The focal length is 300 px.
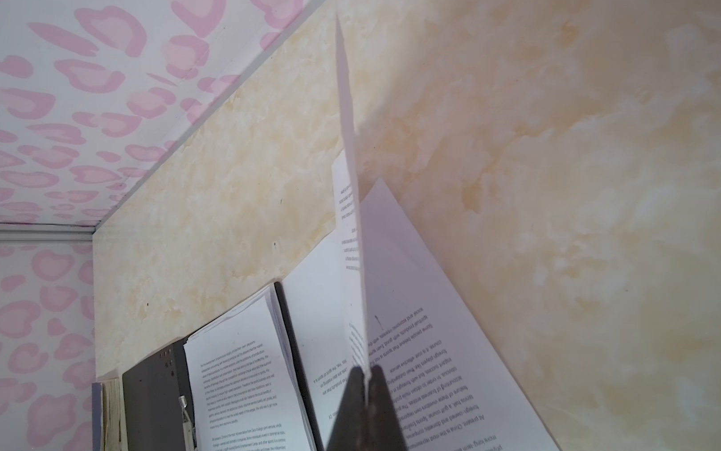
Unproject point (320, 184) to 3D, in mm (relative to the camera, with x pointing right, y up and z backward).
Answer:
(-40, 39, -305)

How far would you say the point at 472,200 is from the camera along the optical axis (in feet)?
0.715

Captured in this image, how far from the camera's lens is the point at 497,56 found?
8.29 inches

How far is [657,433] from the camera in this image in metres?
0.160

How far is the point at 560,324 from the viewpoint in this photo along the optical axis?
0.610 feet

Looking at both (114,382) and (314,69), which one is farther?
(114,382)

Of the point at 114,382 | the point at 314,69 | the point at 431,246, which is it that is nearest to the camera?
the point at 431,246

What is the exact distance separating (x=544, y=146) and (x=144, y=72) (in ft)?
1.552

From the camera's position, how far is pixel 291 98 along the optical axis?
1.107 ft

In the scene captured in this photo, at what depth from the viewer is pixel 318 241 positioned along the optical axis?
305 mm

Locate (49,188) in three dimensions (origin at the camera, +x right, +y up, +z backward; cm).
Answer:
(-59.7, 6.9, -57.8)

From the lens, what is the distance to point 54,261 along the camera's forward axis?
72.7 centimetres

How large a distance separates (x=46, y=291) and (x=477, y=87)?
976 millimetres

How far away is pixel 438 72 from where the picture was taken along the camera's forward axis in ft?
0.774

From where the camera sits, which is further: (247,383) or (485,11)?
(247,383)

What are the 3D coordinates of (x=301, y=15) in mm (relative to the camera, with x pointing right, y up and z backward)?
(-68, 227, -335)

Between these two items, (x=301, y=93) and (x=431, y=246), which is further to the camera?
(x=301, y=93)

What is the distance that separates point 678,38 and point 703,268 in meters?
0.116

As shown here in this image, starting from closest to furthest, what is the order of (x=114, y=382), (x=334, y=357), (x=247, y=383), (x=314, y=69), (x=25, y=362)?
(x=334, y=357), (x=314, y=69), (x=247, y=383), (x=114, y=382), (x=25, y=362)

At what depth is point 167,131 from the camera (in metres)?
0.507

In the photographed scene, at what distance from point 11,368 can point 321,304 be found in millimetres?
788

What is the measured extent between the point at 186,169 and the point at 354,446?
1.654 feet

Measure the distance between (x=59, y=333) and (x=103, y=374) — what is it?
176 millimetres
